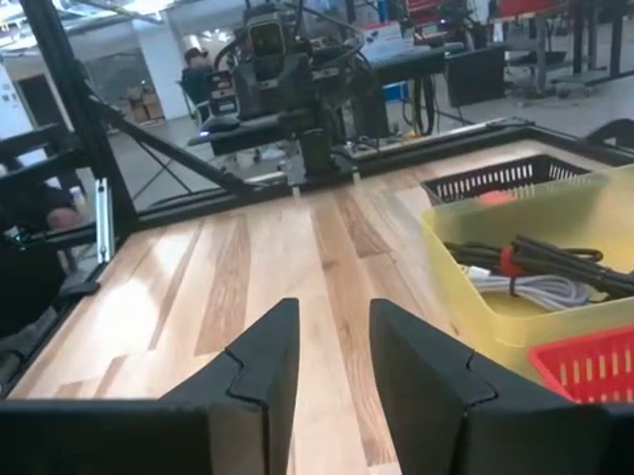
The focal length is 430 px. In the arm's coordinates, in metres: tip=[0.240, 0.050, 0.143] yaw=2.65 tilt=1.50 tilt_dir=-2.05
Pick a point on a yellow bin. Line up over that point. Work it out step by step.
Yellow bin: pixel (632, 211)
Spot straight below the gripper: below the picture
Offset right in the picture: about 0.294 m
Offset up in the picture: about 0.297 m
Picture right, in the arm's axes = (cos(yaw), sin(yaw)) = (cos(2.65), sin(2.65)) = (-0.882, 0.472)
Picture up, in the arm's axes = (-sin(yaw), cos(yaw)) = (-0.472, -0.882)
Move = offset right * picture right + offset up * picture up = 0.294 * (-0.882, 0.472) + 0.297 * (-0.472, -0.882) = (-0.399, -0.123) m
New position = tip + move = (0.240, 0.050) + (-0.399, -0.123) = (-0.159, -0.073) m
Length of the move = sqrt((-0.399)^2 + (-0.123)^2) = 0.418 m
Lined up already (within 0.02 m)? 0.418 >= 0.02, so no
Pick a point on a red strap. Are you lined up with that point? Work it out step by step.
Red strap: pixel (509, 269)
Spot straight below the gripper: below the picture
Offset right in the picture: about 0.145 m
Offset up in the picture: about 0.229 m
Picture right, in the arm's axes = (cos(yaw), sin(yaw)) = (cos(2.65), sin(2.65)) = (-0.882, 0.472)
Picture up, in the arm's axes = (-sin(yaw), cos(yaw)) = (-0.472, -0.882)
Move = offset right * picture right + offset up * picture up = 0.145 * (-0.882, 0.472) + 0.229 * (-0.472, -0.882) = (-0.236, -0.134) m
New position = tip + move = (0.240, 0.050) + (-0.236, -0.134) = (0.004, -0.084) m
Length of the move = sqrt((-0.236)^2 + (-0.134)^2) = 0.271 m
Lined up (within 0.02 m)? 0.271 >= 0.02, so no
